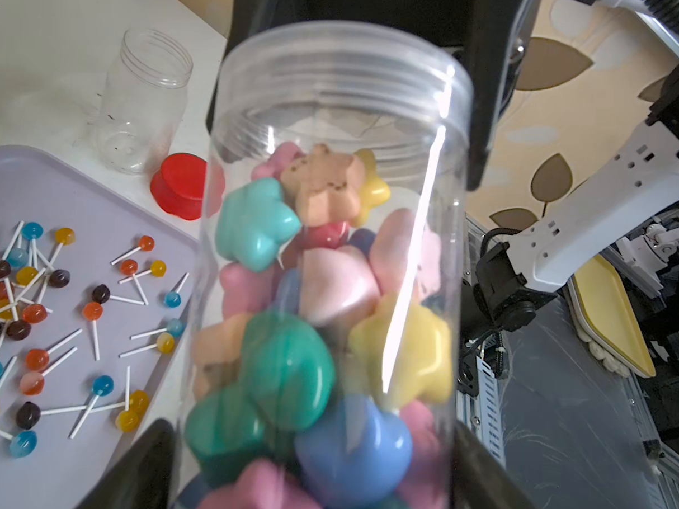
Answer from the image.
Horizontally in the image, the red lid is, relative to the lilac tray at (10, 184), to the right.
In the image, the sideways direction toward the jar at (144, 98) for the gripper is left.
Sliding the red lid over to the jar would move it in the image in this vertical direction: up.
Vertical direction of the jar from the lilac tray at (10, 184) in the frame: up
